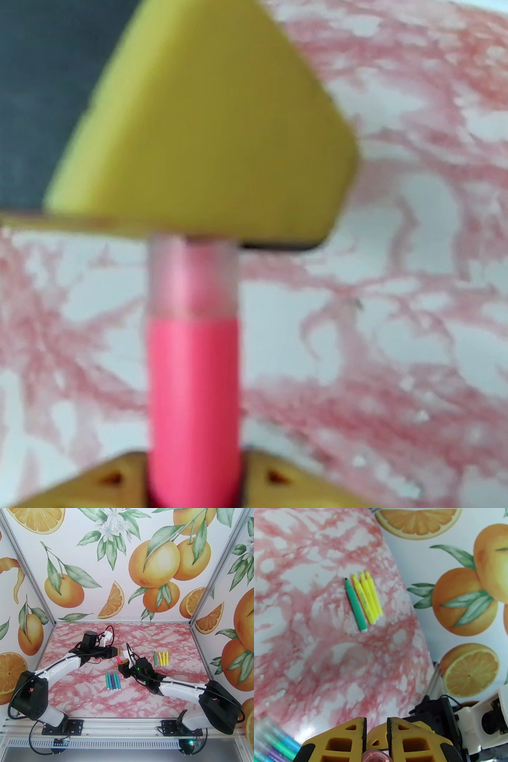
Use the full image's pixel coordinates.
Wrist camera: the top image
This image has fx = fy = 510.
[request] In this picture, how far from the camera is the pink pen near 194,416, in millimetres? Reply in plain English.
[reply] The depth of the pink pen near 194,416 is 72 millimetres.
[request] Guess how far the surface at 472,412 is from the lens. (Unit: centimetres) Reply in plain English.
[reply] From the viewpoint of this photo, the surface at 472,412 is 21.8 centimetres away.
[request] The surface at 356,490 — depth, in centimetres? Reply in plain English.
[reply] The surface at 356,490 has a depth from the camera of 21.2 centimetres.
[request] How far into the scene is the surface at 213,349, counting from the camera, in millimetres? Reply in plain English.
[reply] The distance between the lens and the surface at 213,349 is 73 millimetres.
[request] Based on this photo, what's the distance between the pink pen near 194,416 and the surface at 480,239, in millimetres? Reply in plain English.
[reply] Between the pink pen near 194,416 and the surface at 480,239, the distance is 250 millimetres.
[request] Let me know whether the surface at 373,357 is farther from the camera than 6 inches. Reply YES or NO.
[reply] YES
